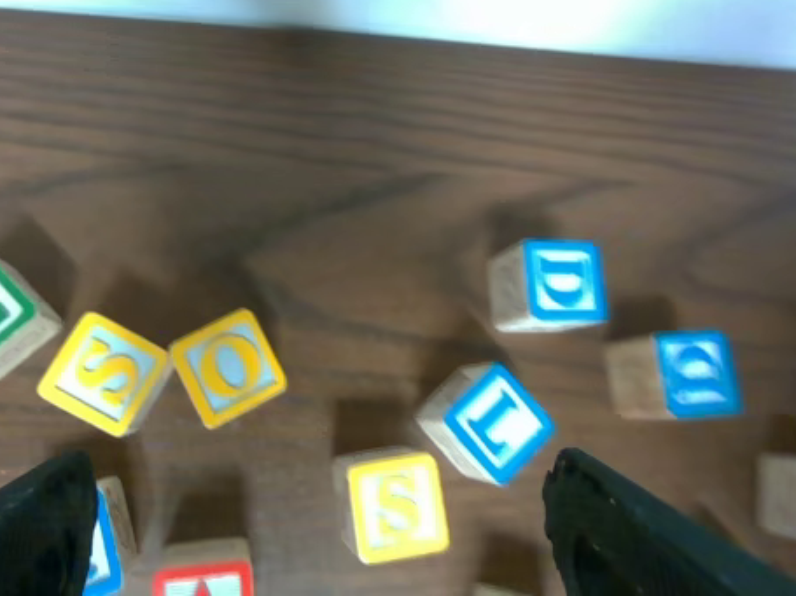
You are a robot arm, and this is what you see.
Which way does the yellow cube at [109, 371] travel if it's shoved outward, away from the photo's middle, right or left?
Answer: Left
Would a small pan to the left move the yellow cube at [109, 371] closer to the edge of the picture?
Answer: No
